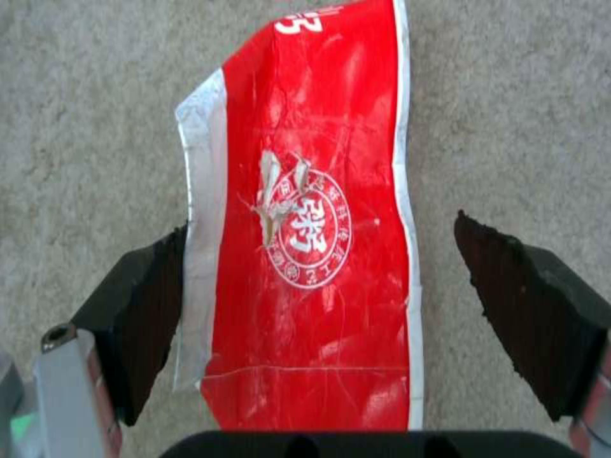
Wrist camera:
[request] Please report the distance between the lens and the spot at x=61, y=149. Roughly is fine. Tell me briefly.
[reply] 20 centimetres from the camera.
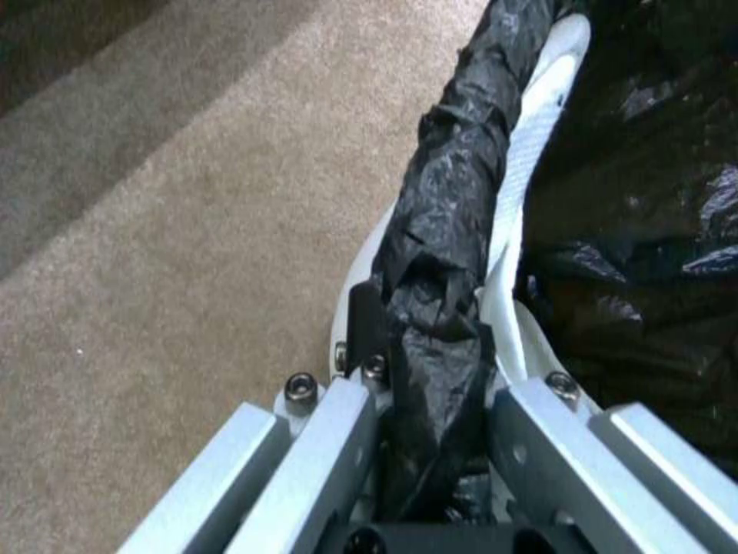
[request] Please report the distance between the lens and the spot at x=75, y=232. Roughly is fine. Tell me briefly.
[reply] 37 centimetres from the camera.
